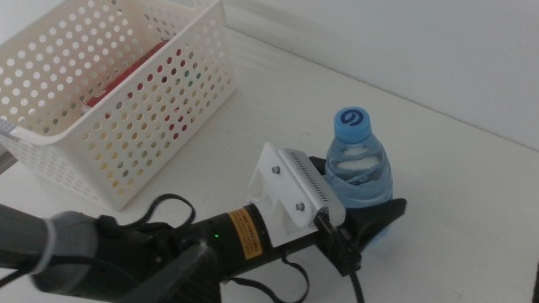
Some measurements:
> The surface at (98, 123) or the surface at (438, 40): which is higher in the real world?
the surface at (98, 123)
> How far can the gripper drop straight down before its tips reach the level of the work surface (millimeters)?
385 mm
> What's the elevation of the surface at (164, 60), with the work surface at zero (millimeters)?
133 mm
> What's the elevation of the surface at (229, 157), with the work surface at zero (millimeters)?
0 mm
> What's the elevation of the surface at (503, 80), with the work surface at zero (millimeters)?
90 mm
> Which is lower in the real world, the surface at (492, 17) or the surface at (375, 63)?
the surface at (375, 63)
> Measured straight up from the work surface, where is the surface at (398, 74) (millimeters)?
34 mm
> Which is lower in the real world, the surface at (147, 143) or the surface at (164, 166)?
the surface at (164, 166)
